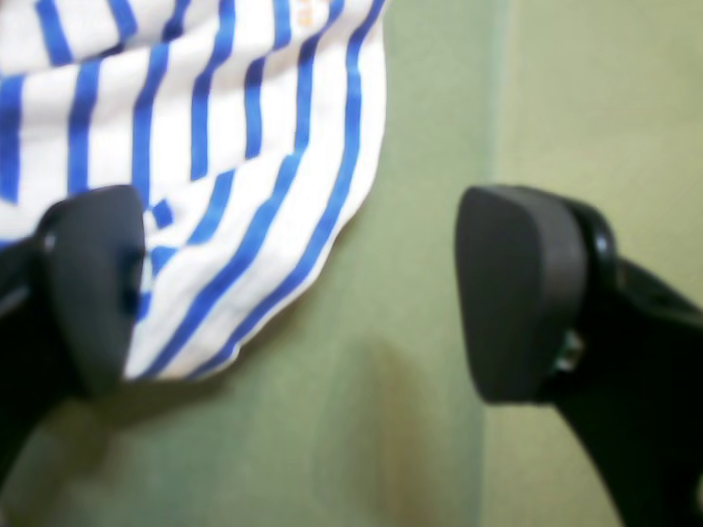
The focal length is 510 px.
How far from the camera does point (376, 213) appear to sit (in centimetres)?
16.6

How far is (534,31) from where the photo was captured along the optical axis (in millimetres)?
204

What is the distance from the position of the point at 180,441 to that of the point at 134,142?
0.272ft

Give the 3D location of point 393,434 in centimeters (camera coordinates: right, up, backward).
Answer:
(1.3, -5.3, -16.1)

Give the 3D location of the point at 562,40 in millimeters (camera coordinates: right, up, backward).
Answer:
(84, 89, -210)

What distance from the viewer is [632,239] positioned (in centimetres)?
21.4

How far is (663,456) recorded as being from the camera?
7.2 centimetres

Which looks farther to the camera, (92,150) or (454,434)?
(454,434)

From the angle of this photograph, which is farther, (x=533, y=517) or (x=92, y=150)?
(x=533, y=517)

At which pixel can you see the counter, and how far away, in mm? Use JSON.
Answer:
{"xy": [634, 94], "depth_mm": 225}

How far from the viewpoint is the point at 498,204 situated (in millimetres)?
92

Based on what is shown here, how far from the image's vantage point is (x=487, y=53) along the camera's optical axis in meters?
0.193

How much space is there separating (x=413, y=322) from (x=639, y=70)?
0.157 m

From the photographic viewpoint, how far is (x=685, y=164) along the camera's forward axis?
23.3cm

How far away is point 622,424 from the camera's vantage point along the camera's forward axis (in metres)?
0.078

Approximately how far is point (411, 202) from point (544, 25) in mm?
99

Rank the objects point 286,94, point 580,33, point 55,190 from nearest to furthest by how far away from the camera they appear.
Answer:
1. point 55,190
2. point 286,94
3. point 580,33

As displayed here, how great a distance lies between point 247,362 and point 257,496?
37 millimetres

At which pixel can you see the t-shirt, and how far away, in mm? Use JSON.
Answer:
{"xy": [221, 141], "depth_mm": 147}
